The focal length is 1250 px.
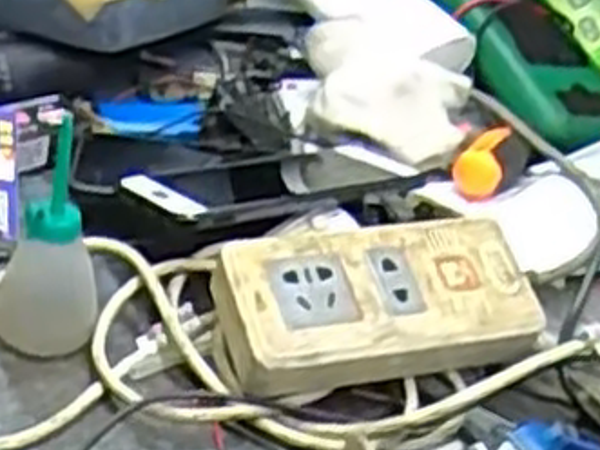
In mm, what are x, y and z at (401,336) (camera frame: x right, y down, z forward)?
(46, 51, 574)

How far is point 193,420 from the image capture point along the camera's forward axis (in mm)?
561

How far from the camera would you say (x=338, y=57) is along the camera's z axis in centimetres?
80.7

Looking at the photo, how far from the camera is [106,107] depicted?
30.87 inches

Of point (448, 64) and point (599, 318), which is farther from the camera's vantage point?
point (448, 64)

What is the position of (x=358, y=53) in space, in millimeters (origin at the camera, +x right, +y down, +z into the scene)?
(37, -109, 797)

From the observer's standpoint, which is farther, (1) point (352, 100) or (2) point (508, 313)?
(1) point (352, 100)

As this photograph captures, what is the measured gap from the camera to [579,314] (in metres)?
0.638

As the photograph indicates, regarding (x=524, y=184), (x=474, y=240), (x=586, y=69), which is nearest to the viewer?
(x=474, y=240)

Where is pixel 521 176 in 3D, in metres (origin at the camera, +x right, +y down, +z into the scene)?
(0.134, -0.029, 0.770)

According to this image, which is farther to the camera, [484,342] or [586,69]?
[586,69]

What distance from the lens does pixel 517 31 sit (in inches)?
34.34

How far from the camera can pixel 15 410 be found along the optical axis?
0.555 metres

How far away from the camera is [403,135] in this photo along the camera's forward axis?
772 millimetres

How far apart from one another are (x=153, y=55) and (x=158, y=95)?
52 mm

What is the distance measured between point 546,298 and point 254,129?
0.220m

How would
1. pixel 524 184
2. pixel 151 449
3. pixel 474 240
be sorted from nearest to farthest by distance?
pixel 151 449 → pixel 474 240 → pixel 524 184

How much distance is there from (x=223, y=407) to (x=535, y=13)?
440 millimetres

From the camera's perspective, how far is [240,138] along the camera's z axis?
774 millimetres

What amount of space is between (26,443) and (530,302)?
246mm

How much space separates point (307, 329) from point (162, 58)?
1.237 feet

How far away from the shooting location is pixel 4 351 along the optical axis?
58.8cm

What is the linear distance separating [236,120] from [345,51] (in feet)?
0.285
